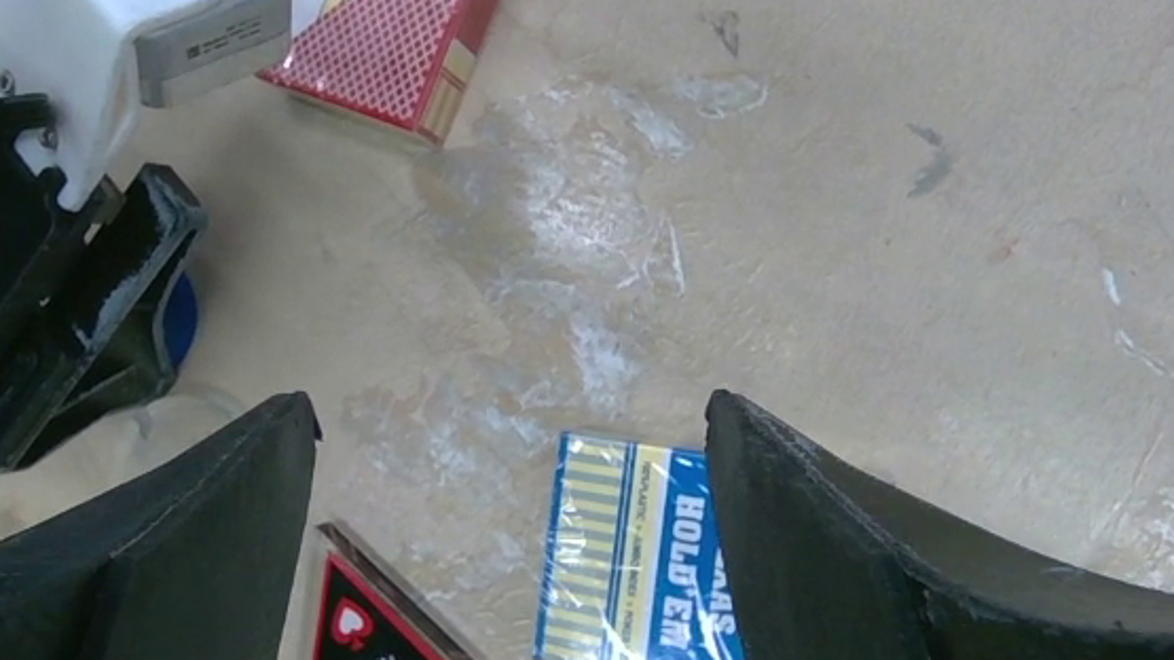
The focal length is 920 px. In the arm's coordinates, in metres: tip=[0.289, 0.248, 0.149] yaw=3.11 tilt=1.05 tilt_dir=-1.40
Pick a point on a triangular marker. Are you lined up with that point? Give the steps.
Triangular marker: at (386, 654)
Spot straight below the gripper: (641, 474)
Gap right in the picture ≈ -0.086 m
Gap up in the picture ≈ -0.055 m
Picture right, in the arm's axes = (cos(yaw), sin(yaw)) = (cos(3.11), sin(3.11)) = (-1.000, 0.032)
Picture up, in the arm's axes = (-sin(yaw), cos(yaw)) = (-0.032, -1.000)
Move = gap right × picture right + gap up × picture up = -0.086 × (-1.000, 0.032) + (-0.055) × (-0.032, -1.000) = (0.088, 0.052) m
New position = tip + move = (0.289, 0.248) + (0.088, 0.052) = (0.377, 0.300) m
Length of the move = √(0.088² + 0.052²) = 0.102 m
Lined up (within 0.02 m)? 0.102 ≥ 0.02, so no
